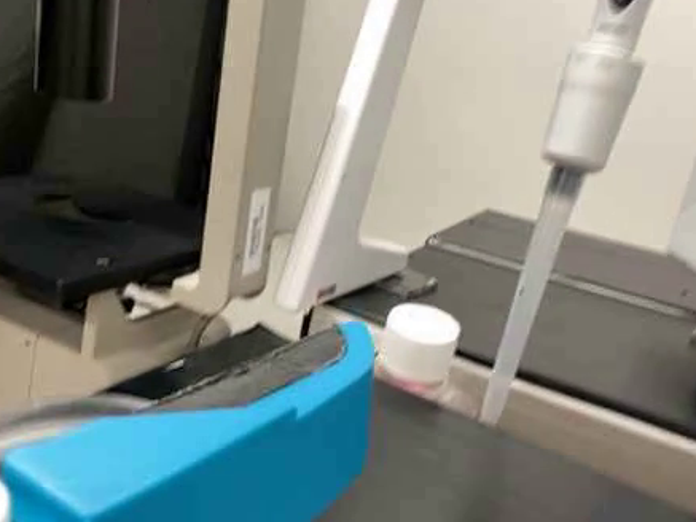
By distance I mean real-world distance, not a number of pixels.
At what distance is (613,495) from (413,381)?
11.3cm

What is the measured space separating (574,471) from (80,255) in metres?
0.300

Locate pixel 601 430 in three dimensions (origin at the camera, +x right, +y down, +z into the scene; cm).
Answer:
(14.6, 9.8, 41.7)

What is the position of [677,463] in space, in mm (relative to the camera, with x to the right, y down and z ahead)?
(182, 112, 398)

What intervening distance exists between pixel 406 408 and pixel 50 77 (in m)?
0.291

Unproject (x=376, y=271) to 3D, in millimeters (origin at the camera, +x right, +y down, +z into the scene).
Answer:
(22, 8, 541)

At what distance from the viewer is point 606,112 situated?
35.6 cm

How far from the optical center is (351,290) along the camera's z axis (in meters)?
0.513

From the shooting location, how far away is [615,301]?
0.647 meters

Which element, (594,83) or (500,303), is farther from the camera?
(500,303)

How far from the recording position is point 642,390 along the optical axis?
45.3 centimetres

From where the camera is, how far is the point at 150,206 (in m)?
0.565

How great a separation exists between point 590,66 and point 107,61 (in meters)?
0.287

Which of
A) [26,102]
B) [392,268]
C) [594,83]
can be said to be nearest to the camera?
[594,83]

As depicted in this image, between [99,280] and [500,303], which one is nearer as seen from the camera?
[99,280]

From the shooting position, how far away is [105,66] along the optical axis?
1.470 feet

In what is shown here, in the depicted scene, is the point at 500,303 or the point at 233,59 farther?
the point at 500,303

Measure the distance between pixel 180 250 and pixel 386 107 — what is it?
0.535 feet

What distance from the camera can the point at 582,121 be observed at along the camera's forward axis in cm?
35.8

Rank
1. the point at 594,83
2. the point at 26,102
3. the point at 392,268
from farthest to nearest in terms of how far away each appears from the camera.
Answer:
the point at 26,102 → the point at 392,268 → the point at 594,83

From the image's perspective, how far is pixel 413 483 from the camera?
0.975 ft

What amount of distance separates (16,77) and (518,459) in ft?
3.098

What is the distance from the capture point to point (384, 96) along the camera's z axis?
45.5 centimetres
